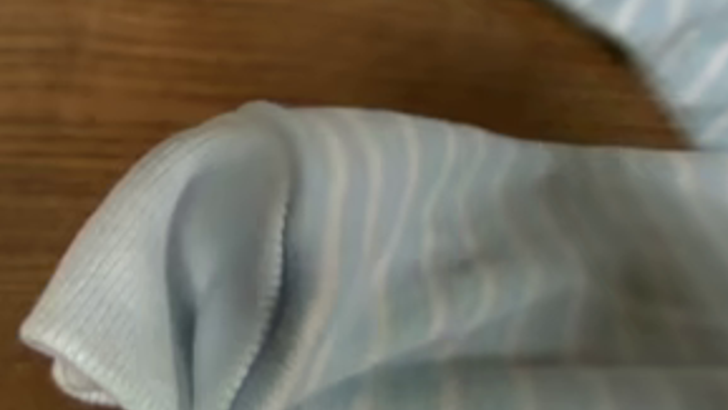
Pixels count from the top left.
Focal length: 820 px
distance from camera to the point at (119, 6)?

Roughly 5.4 in.

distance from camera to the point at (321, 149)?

Roughly 5.9 in.

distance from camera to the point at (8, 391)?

Roughly 5.6 in.

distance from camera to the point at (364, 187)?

Roughly 6.0 in.

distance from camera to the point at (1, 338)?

Roughly 5.5 in.

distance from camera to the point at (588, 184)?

Roughly 7.1 in.

